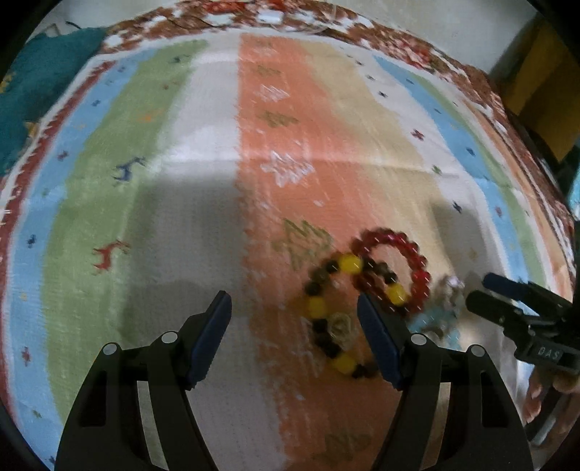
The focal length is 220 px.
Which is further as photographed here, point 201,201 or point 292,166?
point 292,166

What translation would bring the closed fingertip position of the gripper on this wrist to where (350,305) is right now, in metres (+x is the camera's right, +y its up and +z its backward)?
(0.038, -0.009, -0.010)

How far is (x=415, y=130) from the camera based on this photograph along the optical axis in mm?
257

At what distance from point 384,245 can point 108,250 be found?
0.211 metres

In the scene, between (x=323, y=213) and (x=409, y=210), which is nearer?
(x=323, y=213)

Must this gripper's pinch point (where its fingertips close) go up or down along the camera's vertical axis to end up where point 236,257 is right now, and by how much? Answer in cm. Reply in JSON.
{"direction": "up", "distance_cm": 2.3}

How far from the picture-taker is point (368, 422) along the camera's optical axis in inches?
4.17

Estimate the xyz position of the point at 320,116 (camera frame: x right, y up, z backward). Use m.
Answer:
(0.029, 0.137, -0.222)

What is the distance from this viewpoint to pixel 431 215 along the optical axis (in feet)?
0.632

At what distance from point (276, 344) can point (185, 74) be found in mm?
345

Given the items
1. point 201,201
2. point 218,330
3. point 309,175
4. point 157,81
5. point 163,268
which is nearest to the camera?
point 218,330

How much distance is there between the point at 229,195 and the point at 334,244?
3.33 inches

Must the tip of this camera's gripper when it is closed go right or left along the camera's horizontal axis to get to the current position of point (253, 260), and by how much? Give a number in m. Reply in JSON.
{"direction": "left", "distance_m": 0.026}

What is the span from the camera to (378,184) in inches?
7.61

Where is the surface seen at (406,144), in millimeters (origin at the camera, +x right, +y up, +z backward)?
(140, 119, -235)

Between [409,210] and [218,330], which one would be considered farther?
[409,210]

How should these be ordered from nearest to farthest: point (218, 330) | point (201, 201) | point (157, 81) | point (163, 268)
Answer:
point (218, 330) → point (163, 268) → point (201, 201) → point (157, 81)

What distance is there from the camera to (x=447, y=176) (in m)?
0.228

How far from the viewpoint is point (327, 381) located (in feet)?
0.381

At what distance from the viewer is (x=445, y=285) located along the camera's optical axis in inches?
6.39

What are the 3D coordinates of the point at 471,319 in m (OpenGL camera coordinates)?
(0.169, -0.076, -0.152)

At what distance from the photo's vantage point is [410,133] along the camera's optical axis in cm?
24.9

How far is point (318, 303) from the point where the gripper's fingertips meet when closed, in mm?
16

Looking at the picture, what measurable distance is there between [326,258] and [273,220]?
1.78 inches

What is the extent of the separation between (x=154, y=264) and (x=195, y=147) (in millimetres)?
107

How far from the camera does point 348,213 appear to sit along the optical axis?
0.563 feet

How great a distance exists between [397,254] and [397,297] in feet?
0.143
